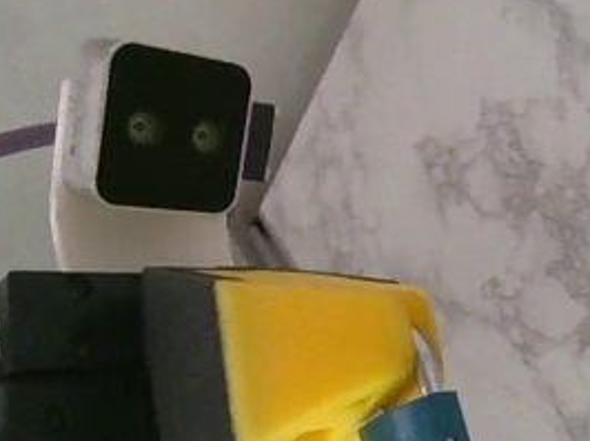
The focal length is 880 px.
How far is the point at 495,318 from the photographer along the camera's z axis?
379 mm

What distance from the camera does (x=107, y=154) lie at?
0.218 metres

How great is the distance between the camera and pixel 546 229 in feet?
1.204

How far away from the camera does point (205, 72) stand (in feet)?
0.750

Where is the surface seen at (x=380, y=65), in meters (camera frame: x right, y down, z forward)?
(0.054, -0.097, 0.552)

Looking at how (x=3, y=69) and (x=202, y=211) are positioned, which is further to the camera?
(x=3, y=69)

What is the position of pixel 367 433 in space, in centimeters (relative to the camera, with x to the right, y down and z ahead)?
(1.4, 4.1, 16.7)

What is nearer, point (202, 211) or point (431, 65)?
point (202, 211)

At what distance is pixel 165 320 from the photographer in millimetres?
194

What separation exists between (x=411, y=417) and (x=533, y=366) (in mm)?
206

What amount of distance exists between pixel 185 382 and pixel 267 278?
0.092 feet

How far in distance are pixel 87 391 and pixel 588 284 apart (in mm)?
209

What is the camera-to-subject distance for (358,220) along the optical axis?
51.4 centimetres

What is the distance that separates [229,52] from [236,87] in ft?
1.494

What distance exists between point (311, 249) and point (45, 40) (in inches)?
9.76

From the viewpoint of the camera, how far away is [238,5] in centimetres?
66.5

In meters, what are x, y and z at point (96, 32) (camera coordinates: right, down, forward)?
(-0.141, -0.134, 0.643)

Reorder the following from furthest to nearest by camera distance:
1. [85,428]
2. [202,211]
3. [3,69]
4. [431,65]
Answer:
[3,69] > [431,65] > [202,211] > [85,428]

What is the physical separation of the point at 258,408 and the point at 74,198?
9.1 centimetres

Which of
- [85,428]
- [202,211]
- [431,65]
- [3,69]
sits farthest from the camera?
[3,69]

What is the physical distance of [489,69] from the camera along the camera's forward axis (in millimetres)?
443

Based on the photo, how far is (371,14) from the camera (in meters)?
0.585
